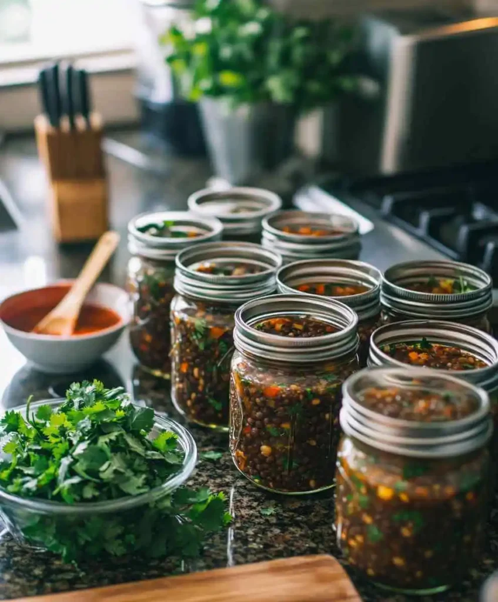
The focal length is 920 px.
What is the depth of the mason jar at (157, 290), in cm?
119.6
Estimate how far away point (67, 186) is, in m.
1.727
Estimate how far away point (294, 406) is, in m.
0.907
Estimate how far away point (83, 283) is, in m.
1.293
